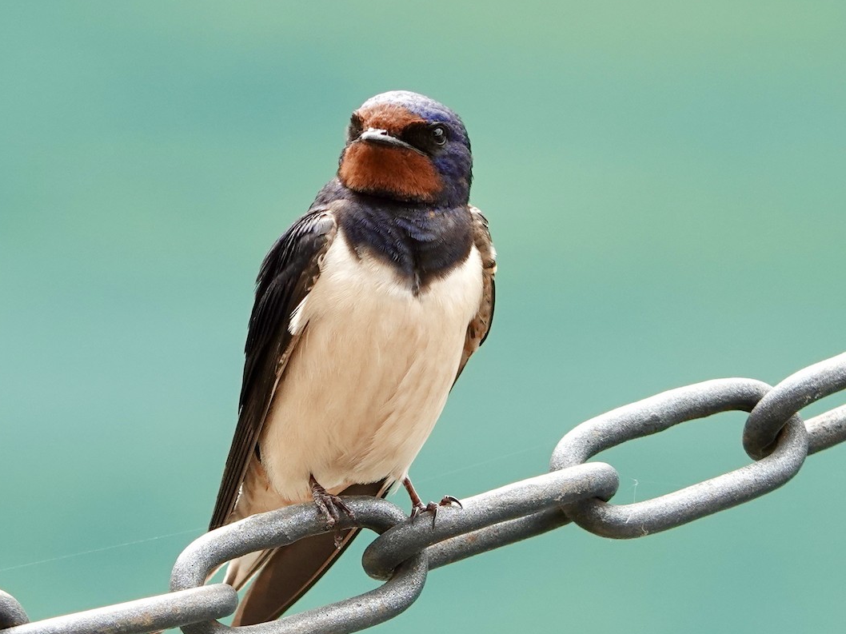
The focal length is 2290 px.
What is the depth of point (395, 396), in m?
0.531
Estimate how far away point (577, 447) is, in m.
0.399
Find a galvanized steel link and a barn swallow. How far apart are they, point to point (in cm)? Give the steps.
Galvanized steel link: pixel (684, 496), depth ≈ 39.6 cm
Barn swallow: pixel (355, 340), depth ≈ 52.4 cm
Difference in the image plane ≈ 6.4 cm
Depth difference = 52.4 - 39.6 = 12.8 cm
Distance = √(difference in the image plane² + depth difference²) = √(6.4² + 12.8²) = 14.3 cm
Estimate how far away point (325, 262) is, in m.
0.527
